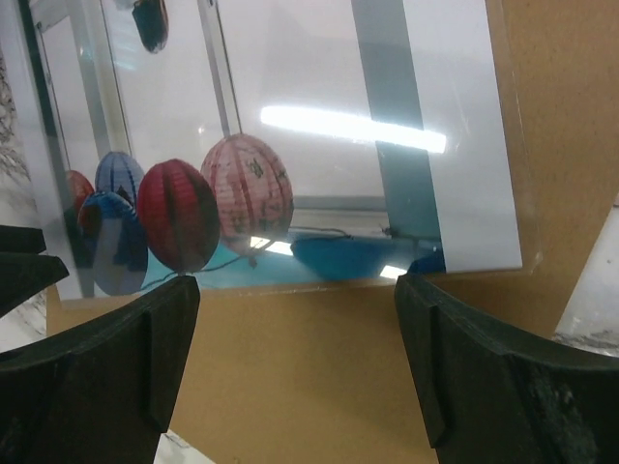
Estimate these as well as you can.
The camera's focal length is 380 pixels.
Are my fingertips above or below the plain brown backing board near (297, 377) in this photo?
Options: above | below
above
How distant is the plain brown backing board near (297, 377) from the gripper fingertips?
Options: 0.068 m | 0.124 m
0.068 m
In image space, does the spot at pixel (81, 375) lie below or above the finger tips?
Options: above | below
below
